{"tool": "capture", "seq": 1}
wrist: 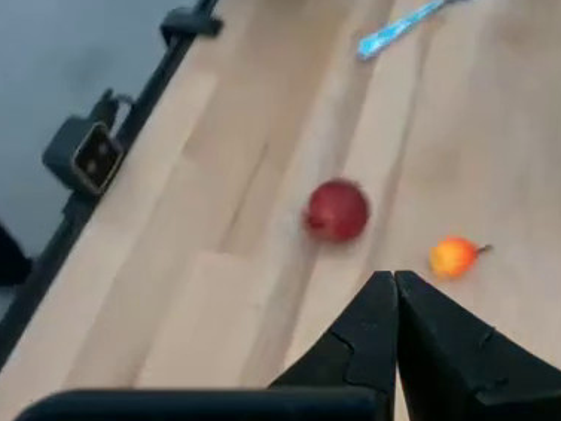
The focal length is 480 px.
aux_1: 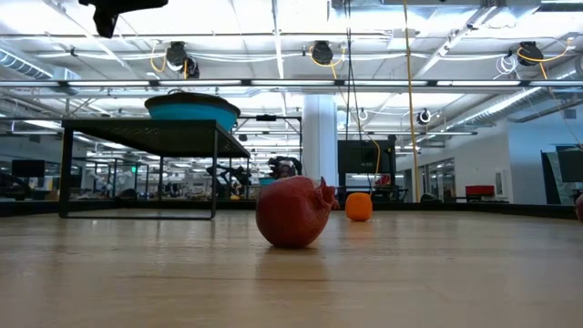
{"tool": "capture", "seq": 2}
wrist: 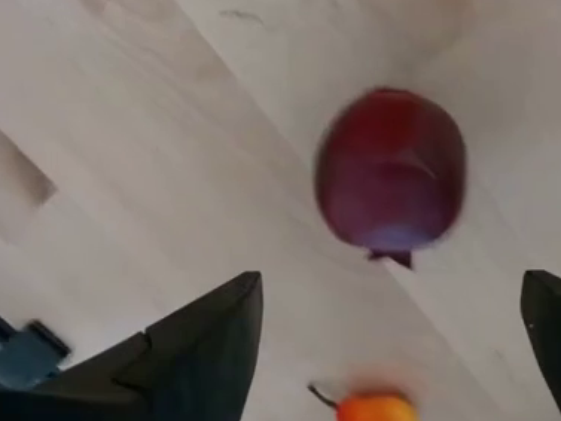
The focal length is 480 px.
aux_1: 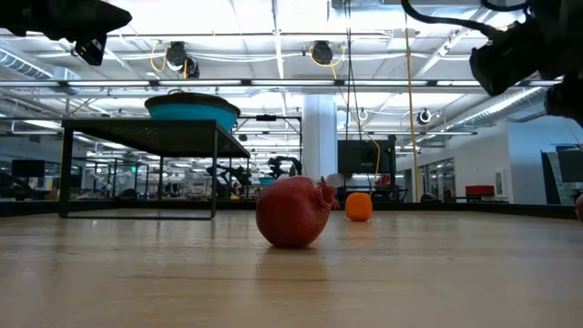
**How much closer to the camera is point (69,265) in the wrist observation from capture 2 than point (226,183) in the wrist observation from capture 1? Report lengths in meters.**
0.17

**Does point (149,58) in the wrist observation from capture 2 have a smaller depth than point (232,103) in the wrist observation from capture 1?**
yes

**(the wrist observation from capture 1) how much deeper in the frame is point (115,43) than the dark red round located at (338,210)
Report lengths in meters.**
1.38

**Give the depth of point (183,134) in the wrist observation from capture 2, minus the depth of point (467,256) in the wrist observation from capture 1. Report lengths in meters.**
-0.15

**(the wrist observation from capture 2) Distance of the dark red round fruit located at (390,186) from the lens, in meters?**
0.12

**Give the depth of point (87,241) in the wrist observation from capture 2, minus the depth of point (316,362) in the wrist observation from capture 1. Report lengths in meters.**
0.16

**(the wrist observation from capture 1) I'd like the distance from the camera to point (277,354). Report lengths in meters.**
0.34

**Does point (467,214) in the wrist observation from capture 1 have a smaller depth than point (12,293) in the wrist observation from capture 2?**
no

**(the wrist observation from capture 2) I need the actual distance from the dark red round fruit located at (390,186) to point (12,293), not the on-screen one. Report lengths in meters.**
0.22

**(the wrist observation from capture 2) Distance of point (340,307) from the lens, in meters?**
0.20

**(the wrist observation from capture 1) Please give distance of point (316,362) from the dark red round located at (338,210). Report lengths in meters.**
0.28

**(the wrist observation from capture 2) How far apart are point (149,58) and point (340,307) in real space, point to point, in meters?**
0.12

